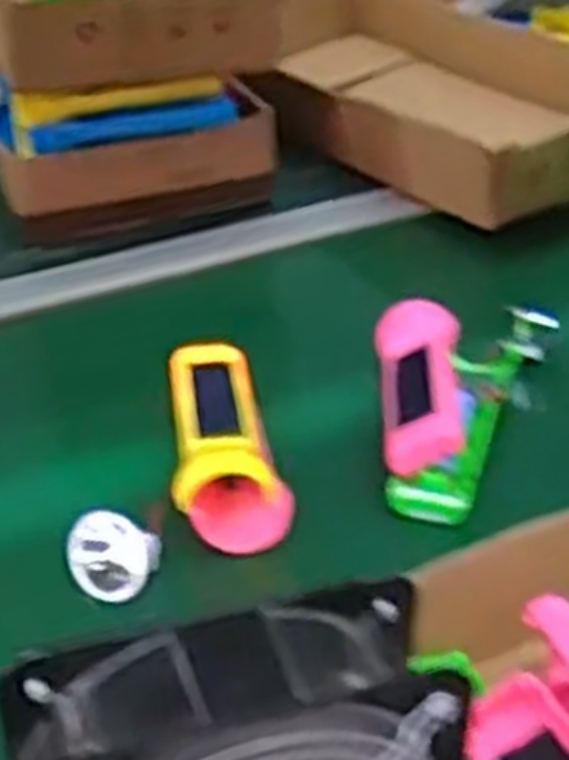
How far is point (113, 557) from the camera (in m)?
0.63
